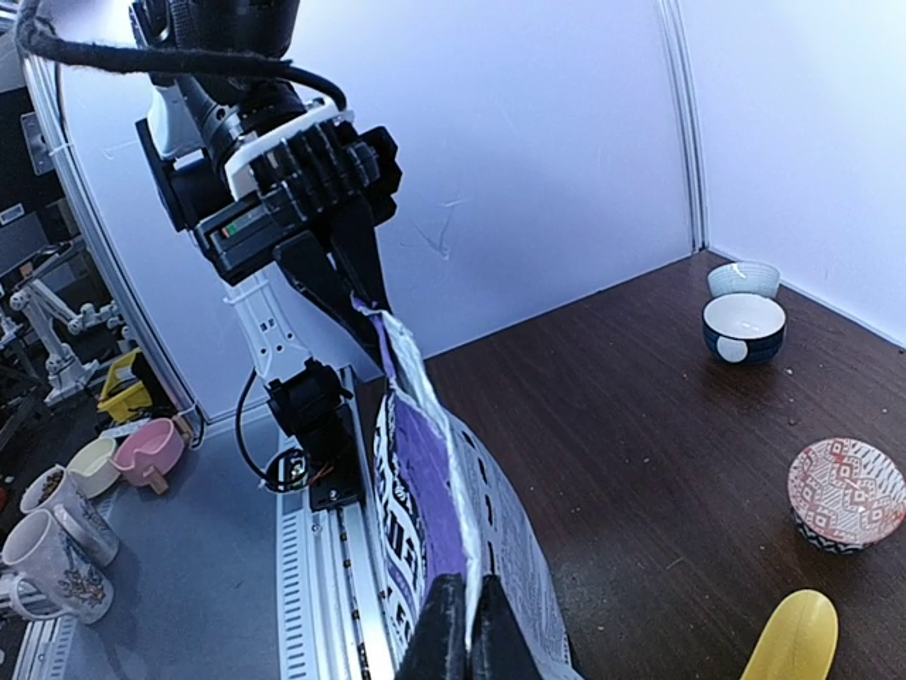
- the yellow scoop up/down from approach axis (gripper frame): down by 19.7 centimetres
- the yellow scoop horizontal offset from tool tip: right by 23.0 centimetres
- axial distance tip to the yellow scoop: 6.1 centimetres
